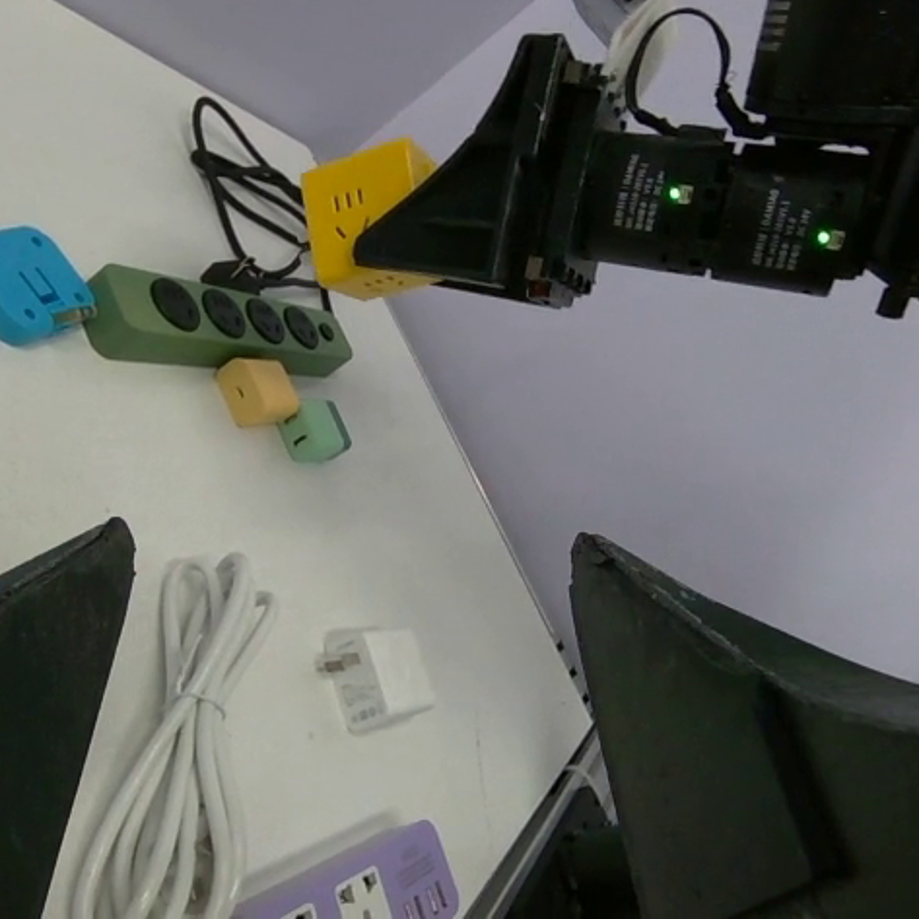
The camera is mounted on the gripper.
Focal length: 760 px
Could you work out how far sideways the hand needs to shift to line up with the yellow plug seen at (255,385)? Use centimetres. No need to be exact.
The horizontal offset in the image from the tool tip to the yellow plug seen at (255,385) is 8 centimetres left.
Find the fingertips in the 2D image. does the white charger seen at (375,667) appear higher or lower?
The white charger seen at (375,667) is lower in the 2D image.
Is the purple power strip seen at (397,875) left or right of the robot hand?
With the gripper as reference, the purple power strip seen at (397,875) sits to the right.
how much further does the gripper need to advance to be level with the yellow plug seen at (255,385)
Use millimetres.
Measured along the approach axis, the fingertips are short of the yellow plug seen at (255,385) by 265 millimetres.
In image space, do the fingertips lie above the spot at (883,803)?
Yes.
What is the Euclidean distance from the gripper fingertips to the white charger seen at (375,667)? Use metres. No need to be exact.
The white charger seen at (375,667) sits 0.31 metres from the gripper's fingertips.
